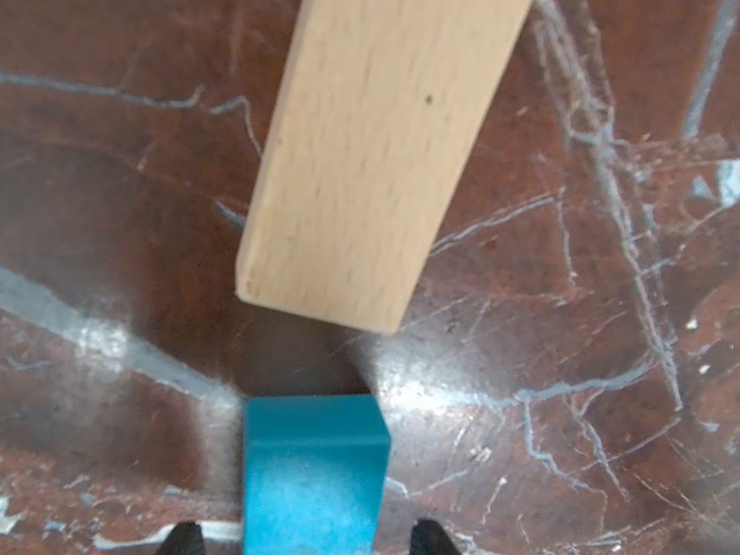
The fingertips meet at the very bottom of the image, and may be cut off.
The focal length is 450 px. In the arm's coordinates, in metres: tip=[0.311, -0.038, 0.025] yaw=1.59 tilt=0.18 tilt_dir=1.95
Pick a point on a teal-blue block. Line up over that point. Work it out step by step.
Teal-blue block: at (311, 515)
Spot straight below the gripper: (306, 538)
Error right in the picture ≈ 0.001 m
Error up in the picture ≈ 0.006 m
Picture right, in the arm's axes = (cos(yaw), sin(yaw)) = (cos(1.59), sin(1.59)) = (-0.019, 1.000)
Picture up, in the arm's axes = (-sin(yaw), cos(yaw)) = (-1.000, -0.019)
Move = error right × picture right + error up × picture up = 0.001 × (-0.019, 1.000) + 0.006 × (-1.000, -0.019) = (-0.006, 0.001) m
Target = tip + move = (0.311, -0.038) + (-0.006, 0.001) = (0.305, -0.037) m
Length of the move = √((-0.006)² + 0.001²) = 0.006 m
Lined up before the move (within 0.02 m)? 0.006 < 0.02, so yes
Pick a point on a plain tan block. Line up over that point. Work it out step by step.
Plain tan block: at (390, 103)
Spot straight below the gripper: (306, 538)
Error right in the picture ≈ 0.012 m
Error up in the picture ≈ 0.082 m
Picture right, in the arm's axes = (cos(yaw), sin(yaw)) = (cos(1.59), sin(1.59)) = (-0.019, 1.000)
Picture up, in the arm's axes = (-sin(yaw), cos(yaw)) = (-1.000, -0.019)
Move = error right × picture right + error up × picture up = 0.012 × (-0.019, 1.000) + 0.082 × (-1.000, -0.019) = (-0.082, 0.010) m
Target = tip + move = (0.311, -0.038) + (-0.082, 0.010) = (0.229, -0.028) m
Length of the move = √((-0.082)² + 0.010²) = 0.083 m
Lined up before the move (within 0.02 m)? 0.083 ≥ 0.02, so no
